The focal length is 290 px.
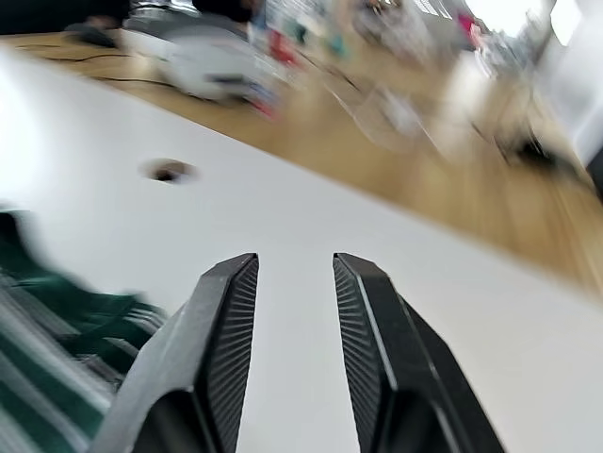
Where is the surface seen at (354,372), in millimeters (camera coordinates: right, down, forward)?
(13, 31, 69)

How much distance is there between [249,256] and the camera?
93 mm

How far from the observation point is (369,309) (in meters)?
0.07

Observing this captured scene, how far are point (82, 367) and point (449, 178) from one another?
538 mm

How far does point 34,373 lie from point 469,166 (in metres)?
0.66

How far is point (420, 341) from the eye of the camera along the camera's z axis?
0.06 metres

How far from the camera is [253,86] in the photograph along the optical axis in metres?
0.51

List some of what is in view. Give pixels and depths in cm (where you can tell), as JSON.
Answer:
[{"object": "cluttered room floor", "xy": [395, 104]}, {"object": "shirt", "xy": [57, 329], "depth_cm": 17.3}]

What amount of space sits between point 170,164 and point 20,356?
0.25 meters

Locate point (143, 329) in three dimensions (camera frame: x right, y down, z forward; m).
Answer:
(-0.100, 0.055, 0.184)

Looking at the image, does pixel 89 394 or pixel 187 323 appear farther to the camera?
pixel 89 394

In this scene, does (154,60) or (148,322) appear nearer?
(148,322)

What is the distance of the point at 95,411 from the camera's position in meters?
0.15

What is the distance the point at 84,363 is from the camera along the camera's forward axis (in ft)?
0.54

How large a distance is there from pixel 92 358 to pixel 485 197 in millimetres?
539

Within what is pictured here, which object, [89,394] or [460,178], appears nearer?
[89,394]

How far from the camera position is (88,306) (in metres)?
0.19

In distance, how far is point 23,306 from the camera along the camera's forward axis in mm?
178
